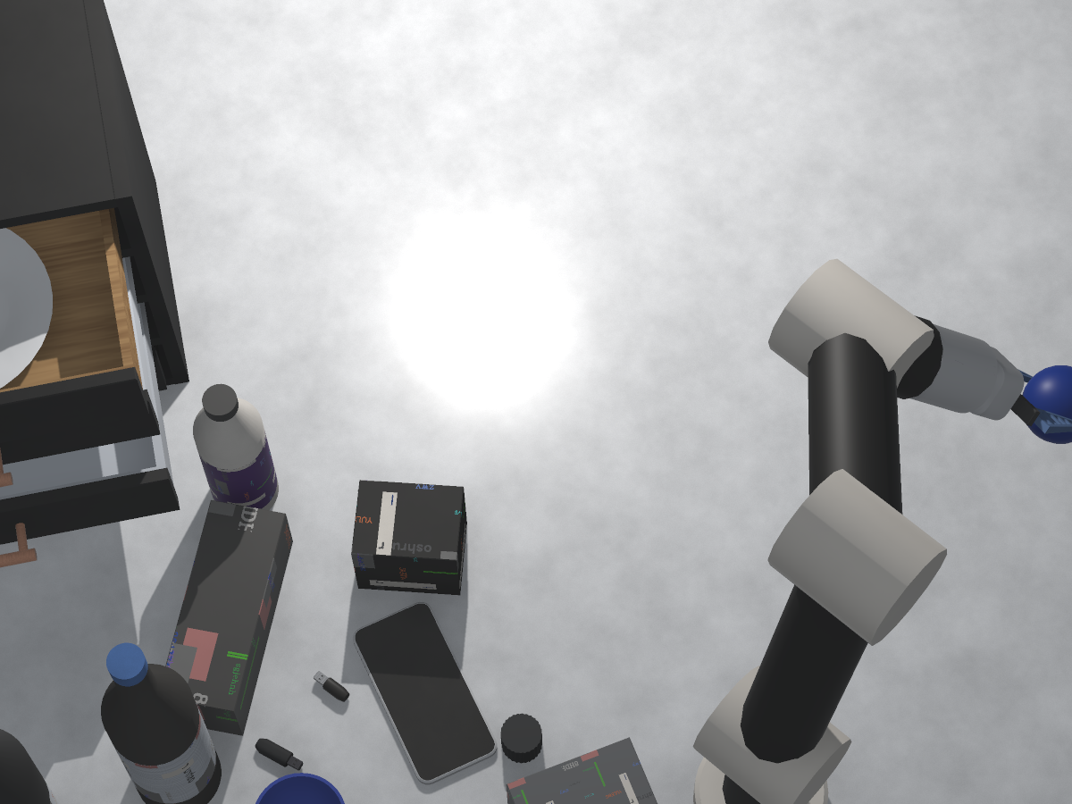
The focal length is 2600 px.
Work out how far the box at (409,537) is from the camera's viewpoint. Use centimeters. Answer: 229cm
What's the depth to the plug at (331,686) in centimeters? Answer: 231cm
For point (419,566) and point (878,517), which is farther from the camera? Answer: point (419,566)
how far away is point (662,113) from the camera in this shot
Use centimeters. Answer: 257cm
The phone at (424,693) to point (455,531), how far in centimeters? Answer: 15cm
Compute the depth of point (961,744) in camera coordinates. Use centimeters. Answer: 229cm
